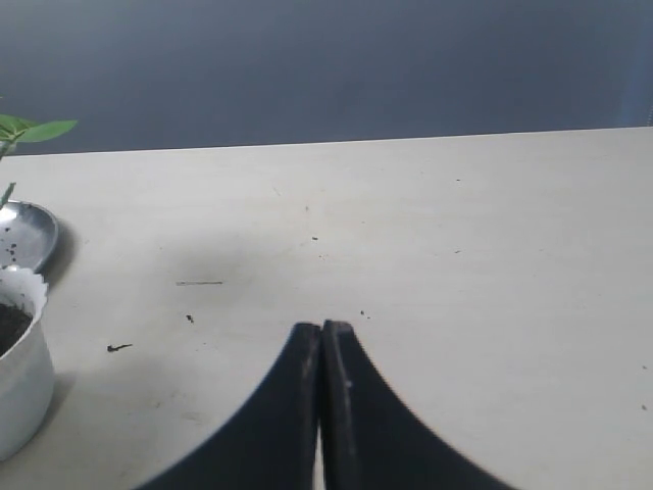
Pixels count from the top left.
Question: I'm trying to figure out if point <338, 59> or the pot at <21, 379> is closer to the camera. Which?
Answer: pot at <21, 379>

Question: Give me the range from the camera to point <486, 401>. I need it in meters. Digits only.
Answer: 0.317

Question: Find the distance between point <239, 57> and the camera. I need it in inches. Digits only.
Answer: 35.2

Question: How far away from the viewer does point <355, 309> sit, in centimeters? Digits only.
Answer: 39.5

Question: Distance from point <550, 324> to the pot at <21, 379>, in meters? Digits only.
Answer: 0.346

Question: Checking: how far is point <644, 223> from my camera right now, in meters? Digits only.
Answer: 0.461

